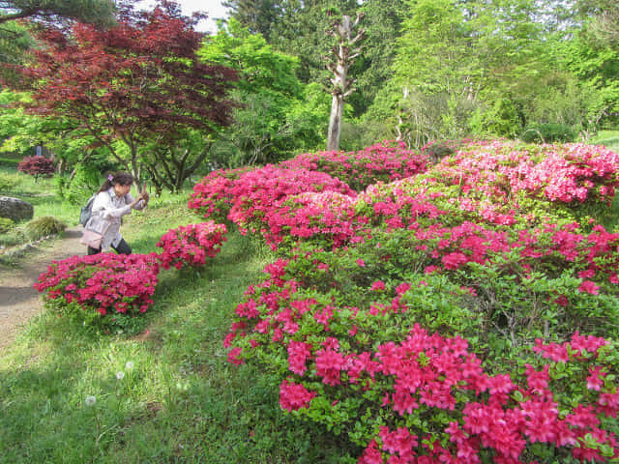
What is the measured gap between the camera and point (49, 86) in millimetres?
6469

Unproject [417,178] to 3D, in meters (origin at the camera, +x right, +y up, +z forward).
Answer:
(1.63, 0.81, 5.03)

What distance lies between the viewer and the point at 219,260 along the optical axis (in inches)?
193

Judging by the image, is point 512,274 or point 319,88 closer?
point 512,274

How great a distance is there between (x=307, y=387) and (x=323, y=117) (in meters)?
12.7

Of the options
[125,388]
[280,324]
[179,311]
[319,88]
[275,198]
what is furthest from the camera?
[319,88]

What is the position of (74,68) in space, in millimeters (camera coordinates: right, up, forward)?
(-4456, 3114, 6336)

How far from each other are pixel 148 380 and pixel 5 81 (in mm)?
7585

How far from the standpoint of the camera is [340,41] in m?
8.84

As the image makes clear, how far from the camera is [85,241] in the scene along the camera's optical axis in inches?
159

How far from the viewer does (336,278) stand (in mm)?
2408

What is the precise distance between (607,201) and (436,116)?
499 inches

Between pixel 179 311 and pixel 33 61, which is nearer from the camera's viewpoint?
pixel 179 311

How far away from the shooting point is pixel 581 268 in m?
2.43

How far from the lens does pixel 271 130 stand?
465 inches

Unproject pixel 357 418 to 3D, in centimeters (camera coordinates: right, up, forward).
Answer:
(23, -90, 162)

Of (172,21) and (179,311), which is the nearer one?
(179,311)

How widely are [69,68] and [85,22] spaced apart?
1.65 m

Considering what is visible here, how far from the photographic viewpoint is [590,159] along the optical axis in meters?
4.38

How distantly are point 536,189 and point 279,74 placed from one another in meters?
10.6

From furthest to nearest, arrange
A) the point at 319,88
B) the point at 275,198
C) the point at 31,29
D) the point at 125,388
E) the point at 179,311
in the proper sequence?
1. the point at 319,88
2. the point at 31,29
3. the point at 275,198
4. the point at 179,311
5. the point at 125,388

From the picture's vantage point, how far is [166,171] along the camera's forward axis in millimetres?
12016

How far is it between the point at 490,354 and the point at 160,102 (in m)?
7.92
